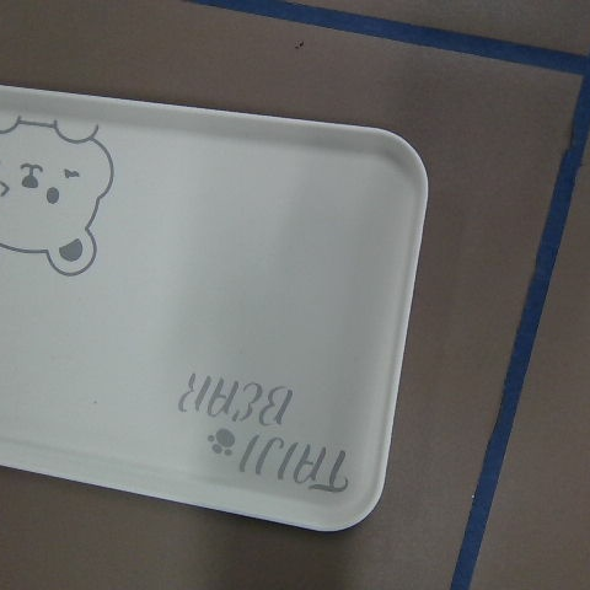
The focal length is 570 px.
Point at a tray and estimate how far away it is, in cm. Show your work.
Location: (172, 285)
Edges: (138, 492), (183, 107)
Apparent size = √((183 − 138)² + (492 − 107)²) = 388 px
True size ≈ 22.5 cm
Depth = focal length × true size / apparent size = 570 × 22.5 / 388 = 33.1 cm
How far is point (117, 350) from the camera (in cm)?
33.7
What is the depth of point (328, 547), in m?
0.327
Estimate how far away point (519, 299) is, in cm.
30.9
